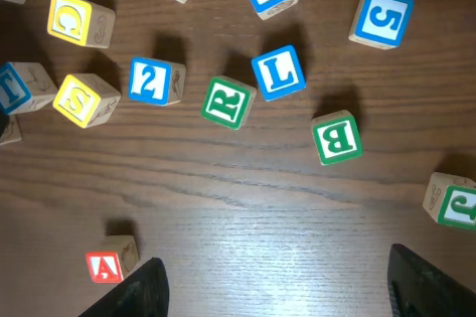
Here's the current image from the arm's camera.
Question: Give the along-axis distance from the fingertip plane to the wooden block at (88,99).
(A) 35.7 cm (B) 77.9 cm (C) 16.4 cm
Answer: C

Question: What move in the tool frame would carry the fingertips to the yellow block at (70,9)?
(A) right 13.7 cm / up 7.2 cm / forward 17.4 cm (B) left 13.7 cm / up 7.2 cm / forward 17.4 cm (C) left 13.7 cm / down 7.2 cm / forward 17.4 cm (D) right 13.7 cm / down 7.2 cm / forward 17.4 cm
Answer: B

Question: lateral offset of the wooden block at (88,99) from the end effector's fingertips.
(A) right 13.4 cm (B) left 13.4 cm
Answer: B

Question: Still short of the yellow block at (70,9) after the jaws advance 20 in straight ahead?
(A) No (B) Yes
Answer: A

